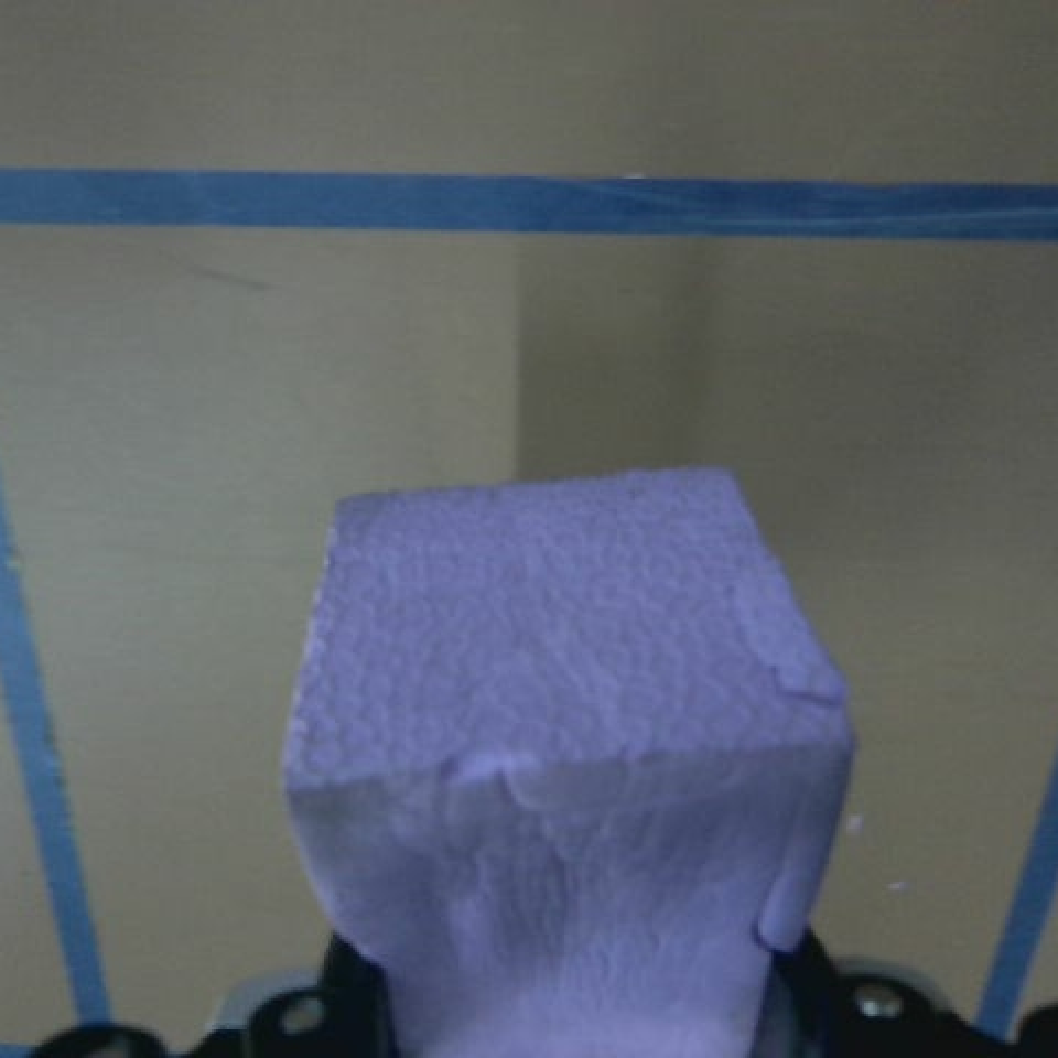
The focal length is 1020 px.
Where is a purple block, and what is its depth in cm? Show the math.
Position in the image: (571, 743)
Opposite edges: (285, 763), (849, 763)
Apparent size = 849 - 285 = 564 px
Real size ≈ 6.0 cm
Depth = focal length · real size / apparent size = 1020 · 6.0 / 564 = 10.9 cm
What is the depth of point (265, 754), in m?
0.243
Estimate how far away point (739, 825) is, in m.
0.111
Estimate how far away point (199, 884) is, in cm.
26.2
